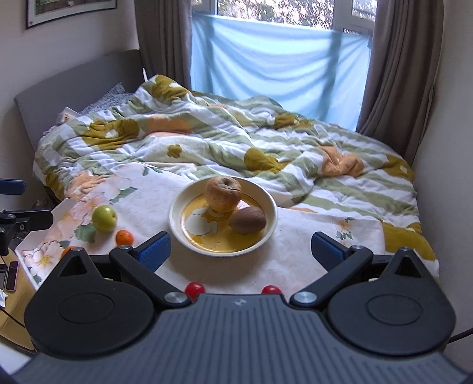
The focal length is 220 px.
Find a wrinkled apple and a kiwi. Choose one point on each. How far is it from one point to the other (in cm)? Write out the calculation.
Wrinkled apple: at (223, 193), depth: about 38.3 cm
Kiwi: at (247, 220), depth: about 36.2 cm
Gap across the image: about 6.0 cm
Depth gap = 38.3 - 36.2 = 2.1 cm
Total distance = sqrt(gap across the image^2 + depth gap^2) = sqrt(6.0^2 + 2.1^2) = 6.4 cm
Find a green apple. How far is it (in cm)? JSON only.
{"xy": [104, 218], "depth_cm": 34.8}
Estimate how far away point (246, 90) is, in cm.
154.5
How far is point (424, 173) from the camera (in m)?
0.873
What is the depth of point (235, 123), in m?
1.033
